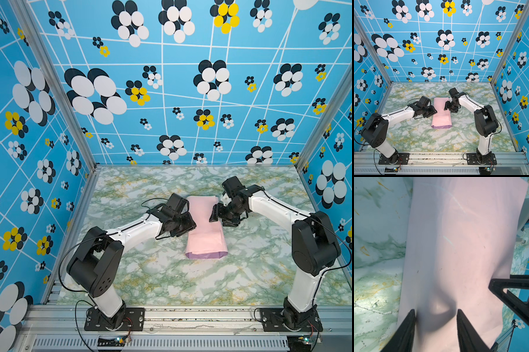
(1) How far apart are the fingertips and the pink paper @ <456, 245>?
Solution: 0.065 m
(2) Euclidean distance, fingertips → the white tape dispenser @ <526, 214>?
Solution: 0.325 m
